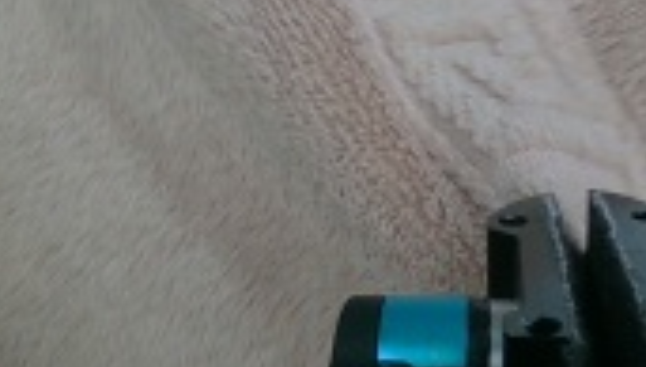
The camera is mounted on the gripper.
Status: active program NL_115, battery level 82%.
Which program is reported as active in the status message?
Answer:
The active program is NL_115.
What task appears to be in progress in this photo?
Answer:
The task is not clear from this view, although the device may be about to handle the soft fabric.
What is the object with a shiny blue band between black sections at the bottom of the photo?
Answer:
It is a cylindrical part that appears to belong to the gripper.
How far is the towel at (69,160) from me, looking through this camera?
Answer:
Approximately 7.2 inches.
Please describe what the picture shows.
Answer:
The picture shows soft, pale beige and pinkish fabric with raised textures, with dark mechanical parts and a blue-banded cylinder at the lower right.
